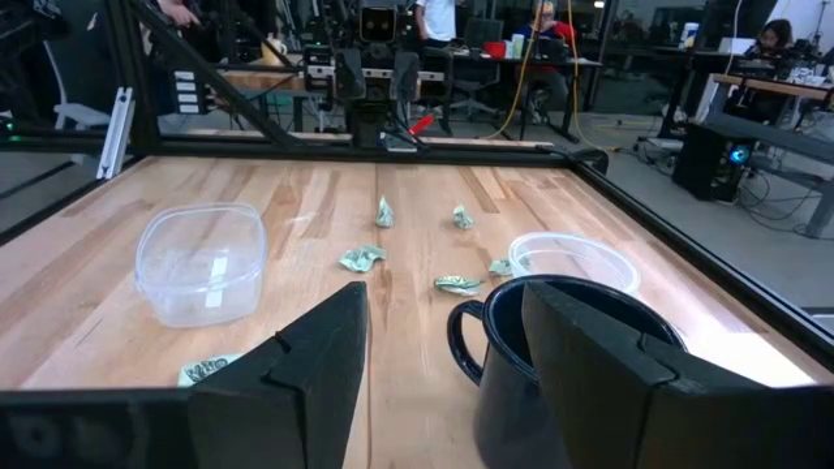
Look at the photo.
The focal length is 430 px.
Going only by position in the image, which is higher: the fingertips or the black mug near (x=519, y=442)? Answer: the fingertips
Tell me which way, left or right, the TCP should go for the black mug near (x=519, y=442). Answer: right
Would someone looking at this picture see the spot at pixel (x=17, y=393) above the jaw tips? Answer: no
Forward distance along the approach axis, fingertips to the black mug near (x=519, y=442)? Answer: 0.068 m
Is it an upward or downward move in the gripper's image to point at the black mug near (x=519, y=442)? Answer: down
